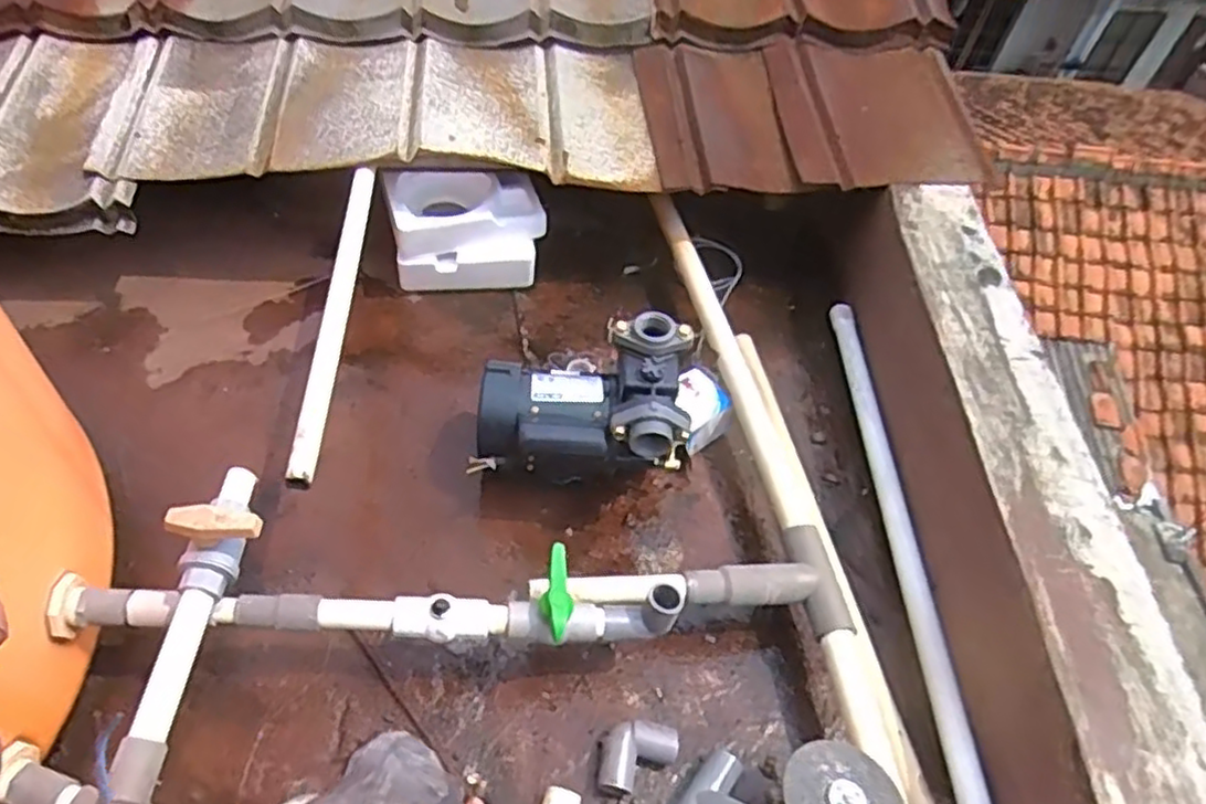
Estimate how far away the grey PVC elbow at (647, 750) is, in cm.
72.7
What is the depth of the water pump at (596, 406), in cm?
87.3
